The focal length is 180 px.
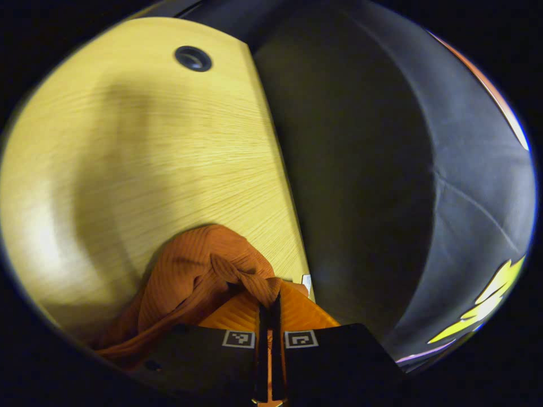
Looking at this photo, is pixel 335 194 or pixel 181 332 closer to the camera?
pixel 181 332

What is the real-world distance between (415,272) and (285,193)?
224 mm

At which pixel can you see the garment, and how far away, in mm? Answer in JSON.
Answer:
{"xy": [195, 265], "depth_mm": 103}

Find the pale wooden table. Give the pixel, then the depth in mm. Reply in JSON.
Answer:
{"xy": [140, 152], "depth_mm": 96}

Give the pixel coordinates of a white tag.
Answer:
(307, 281)

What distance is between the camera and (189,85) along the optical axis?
12.5 centimetres

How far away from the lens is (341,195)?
21.0 cm

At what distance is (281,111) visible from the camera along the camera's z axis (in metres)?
0.222

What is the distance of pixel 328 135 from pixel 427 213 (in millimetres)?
153

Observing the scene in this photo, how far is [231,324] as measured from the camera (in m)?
0.073

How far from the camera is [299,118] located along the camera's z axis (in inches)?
8.24

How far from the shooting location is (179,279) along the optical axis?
0.091 metres

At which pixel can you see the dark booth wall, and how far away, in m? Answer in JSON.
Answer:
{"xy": [394, 170], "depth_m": 0.154}

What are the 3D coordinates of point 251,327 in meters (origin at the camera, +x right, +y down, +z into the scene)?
(-0.011, 0.072, 0.072)

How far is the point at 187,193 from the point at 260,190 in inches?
3.70

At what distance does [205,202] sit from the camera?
14.0 centimetres

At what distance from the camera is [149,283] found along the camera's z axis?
81mm

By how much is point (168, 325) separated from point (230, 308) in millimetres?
44

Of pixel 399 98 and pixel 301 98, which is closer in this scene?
pixel 399 98

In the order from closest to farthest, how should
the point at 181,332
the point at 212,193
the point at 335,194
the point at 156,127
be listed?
the point at 181,332 → the point at 156,127 → the point at 212,193 → the point at 335,194

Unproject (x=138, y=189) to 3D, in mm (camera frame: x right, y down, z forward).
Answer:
(-86, -11, 94)
